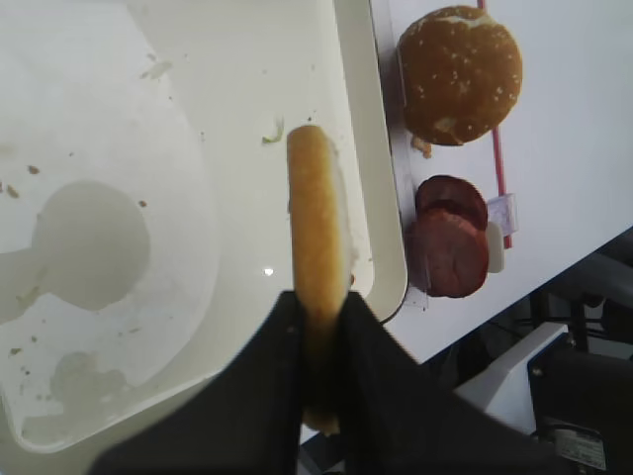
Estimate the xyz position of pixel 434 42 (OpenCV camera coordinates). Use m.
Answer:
(0.075, -0.110, 0.311)

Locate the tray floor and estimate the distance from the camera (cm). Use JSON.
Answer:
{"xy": [149, 148], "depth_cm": 24.8}

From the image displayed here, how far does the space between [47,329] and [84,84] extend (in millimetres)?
113

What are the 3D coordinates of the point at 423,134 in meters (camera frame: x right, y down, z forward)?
(0.073, -0.056, 0.336)

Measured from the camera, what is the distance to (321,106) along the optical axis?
0.32m

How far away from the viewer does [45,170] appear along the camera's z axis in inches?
8.60

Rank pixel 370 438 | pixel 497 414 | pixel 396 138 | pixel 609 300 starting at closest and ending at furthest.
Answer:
pixel 370 438 → pixel 396 138 → pixel 497 414 → pixel 609 300

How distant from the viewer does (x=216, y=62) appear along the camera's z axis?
0.27 m

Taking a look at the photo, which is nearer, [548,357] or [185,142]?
[185,142]

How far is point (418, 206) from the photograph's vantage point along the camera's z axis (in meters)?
0.38

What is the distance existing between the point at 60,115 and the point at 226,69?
3.66 inches

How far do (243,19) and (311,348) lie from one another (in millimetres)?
232

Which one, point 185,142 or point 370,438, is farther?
point 185,142

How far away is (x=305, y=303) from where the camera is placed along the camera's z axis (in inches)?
4.24

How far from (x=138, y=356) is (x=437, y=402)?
0.21 meters

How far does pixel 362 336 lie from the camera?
0.09 metres

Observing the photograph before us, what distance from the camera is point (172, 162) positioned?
25.6 cm

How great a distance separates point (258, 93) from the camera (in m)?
0.29
